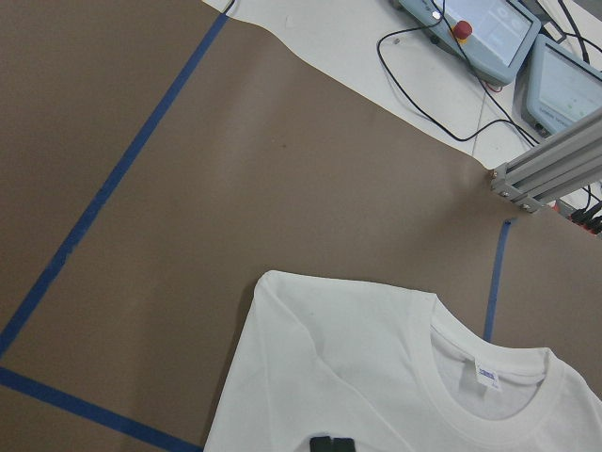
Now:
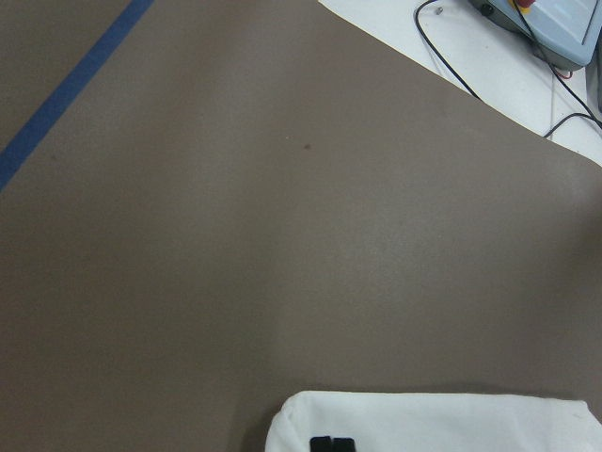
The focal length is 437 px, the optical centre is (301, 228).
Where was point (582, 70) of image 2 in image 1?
[511, 84]
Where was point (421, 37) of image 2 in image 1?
[381, 62]
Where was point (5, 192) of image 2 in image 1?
[131, 167]
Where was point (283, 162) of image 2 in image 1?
[270, 155]
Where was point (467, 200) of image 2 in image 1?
[380, 179]
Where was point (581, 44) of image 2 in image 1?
[508, 67]
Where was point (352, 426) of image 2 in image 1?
[298, 289]
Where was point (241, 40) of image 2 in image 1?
[248, 83]
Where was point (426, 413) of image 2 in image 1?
[339, 288]
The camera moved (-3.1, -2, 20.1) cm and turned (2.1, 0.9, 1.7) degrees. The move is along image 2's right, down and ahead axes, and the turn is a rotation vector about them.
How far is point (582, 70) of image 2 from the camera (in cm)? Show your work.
Match in image 1: (511, 84)
Lens distortion: small
Without the rotation = (511, 84) rotated by (-2.1, -0.9, -1.7) degrees = (496, 97)
Parallax in x = 496 - 582 = -86 px
Pixels from centre = 496 - 301 = 195 px
Depth = (focal length * move right - pixels from centre * move ahead) / parallax = (437 * (-3.1) - 195 * 20.1) / (-86) = (-1354.7 - 3919.5) / (-86) = -5274.2 / (-86) = 61.3 cm
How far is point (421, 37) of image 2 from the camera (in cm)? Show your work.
Match in image 1: (381, 62)
Lens distortion: small
Without the rotation = (381, 62) rotated by (-2.1, -0.9, -1.7) degrees = (368, 78)
Parallax in x = 368 - 421 = -53 px
Pixels from centre = 368 - 301 = 67 px
Depth = (focal length * move right - pixels from centre * move ahead) / parallax = (437 * (-3.1) - 67 * 20.1) / (-53) = (-1354.7 - 1346.7) / (-53) = -2701.4 / (-53) = 51.0 cm
